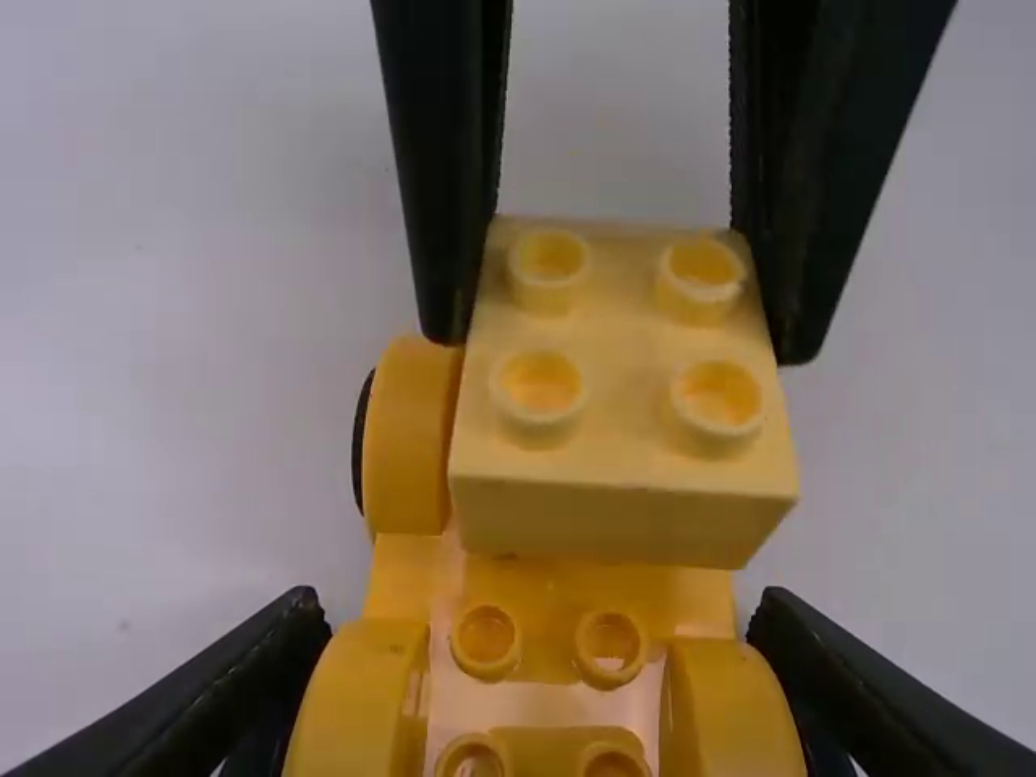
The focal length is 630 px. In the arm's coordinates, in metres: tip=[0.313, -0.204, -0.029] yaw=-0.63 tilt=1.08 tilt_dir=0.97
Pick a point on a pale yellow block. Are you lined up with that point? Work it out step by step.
Pale yellow block: pixel (624, 486)
Going straight down, the gripper lands at: (534, 623)
Gap right in the picture ≈ 0.011 m
Gap up in the picture ≈ 0.002 m
Picture right, in the arm's axes = (cos(yaw), sin(yaw)) = (cos(-0.63), sin(-0.63)) = (0.808, -0.589)
Picture up, in the arm's axes = (-sin(yaw), cos(yaw)) = (0.589, 0.808)
Move = gap right × picture right + gap up × picture up = 0.011 × (0.808, -0.589) + 0.002 × (0.589, 0.808) = (0.010, -0.005) m
Target = tip + move = (0.313, -0.204) + (0.010, -0.005) = (0.323, -0.209) m
Distance to move = √(0.010² + (-0.005)²) = 0.011 m
Lined up (within 0.02 m)? 0.011 < 0.02, so yes
